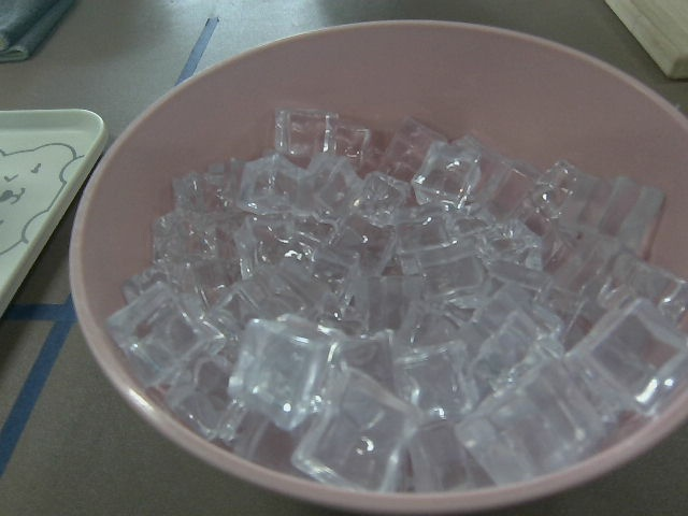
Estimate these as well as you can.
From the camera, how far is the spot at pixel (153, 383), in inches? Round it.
5 inches
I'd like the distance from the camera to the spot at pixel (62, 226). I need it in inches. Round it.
12 inches
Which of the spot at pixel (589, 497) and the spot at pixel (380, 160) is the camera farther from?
the spot at pixel (380, 160)
